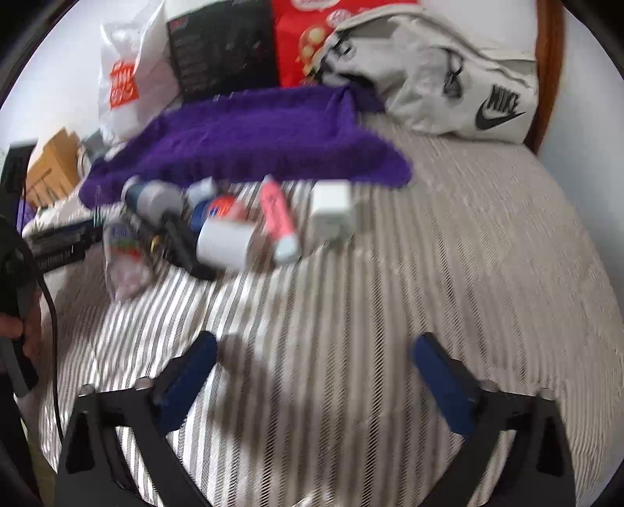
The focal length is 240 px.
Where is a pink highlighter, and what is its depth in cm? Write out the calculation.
Position in the image: (280, 227)
Endpoints: (266, 222), (290, 216)
Size in pixels = √((290 − 266)² + (222 − 216)²) = 25 px
Real size ≈ 1.7 cm
Depth = focal length × real size ÷ size in pixels = 240 × 1.7 ÷ 25 = 16.3 cm
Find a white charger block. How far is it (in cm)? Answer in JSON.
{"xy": [332, 218], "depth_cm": 14.5}
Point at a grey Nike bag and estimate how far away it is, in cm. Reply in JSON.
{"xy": [438, 80], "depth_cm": 18.6}
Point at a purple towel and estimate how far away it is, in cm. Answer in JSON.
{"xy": [304, 132], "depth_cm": 24.6}
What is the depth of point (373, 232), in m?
0.16
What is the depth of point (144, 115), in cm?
32.0
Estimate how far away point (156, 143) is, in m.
0.28
